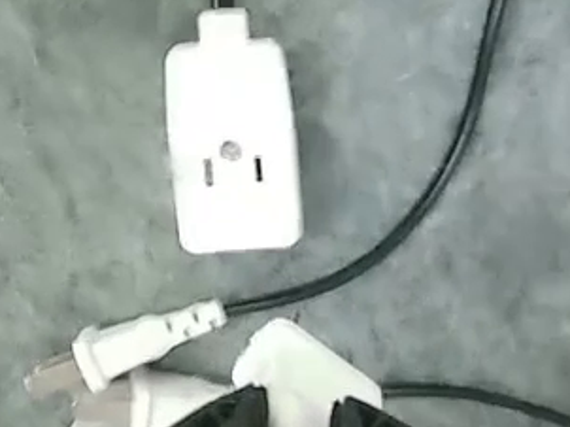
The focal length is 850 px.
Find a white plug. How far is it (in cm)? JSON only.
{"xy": [229, 108], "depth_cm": 19.8}
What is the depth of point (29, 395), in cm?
23.9
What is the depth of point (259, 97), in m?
0.199
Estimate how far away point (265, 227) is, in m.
0.205
